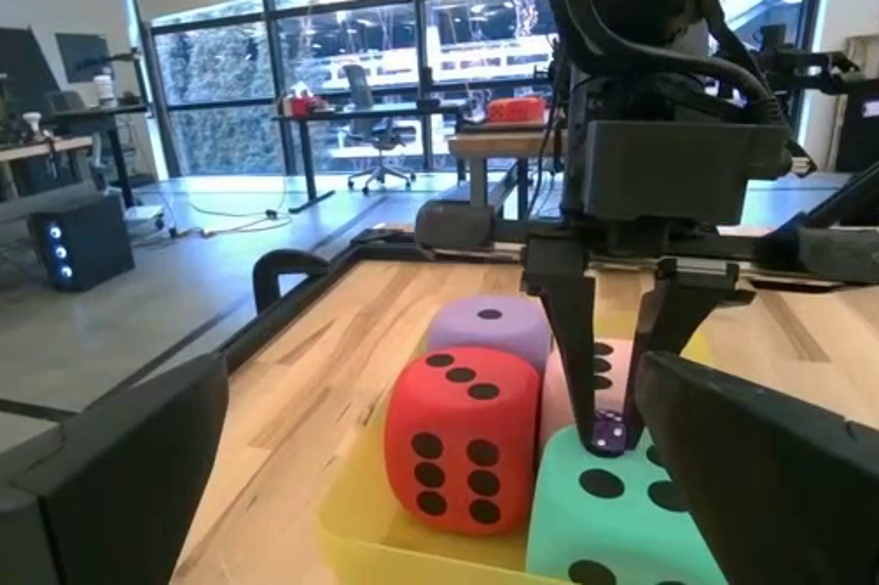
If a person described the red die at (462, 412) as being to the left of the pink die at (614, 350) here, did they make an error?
no

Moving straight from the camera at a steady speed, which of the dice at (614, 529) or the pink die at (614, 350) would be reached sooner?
the dice

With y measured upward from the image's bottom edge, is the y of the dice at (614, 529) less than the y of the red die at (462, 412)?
yes

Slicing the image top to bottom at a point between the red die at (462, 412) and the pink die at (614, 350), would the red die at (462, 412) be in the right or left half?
left

